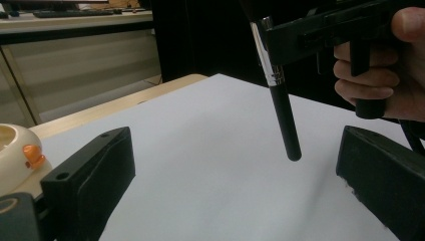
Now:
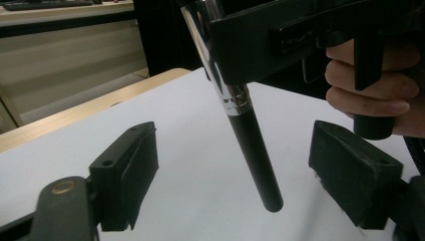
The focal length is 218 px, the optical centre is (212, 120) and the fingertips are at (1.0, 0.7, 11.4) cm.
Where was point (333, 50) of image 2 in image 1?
[338, 51]
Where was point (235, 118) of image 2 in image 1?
[274, 87]
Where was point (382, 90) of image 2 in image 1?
[372, 79]
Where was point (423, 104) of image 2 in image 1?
[405, 92]
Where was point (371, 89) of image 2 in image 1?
[364, 78]
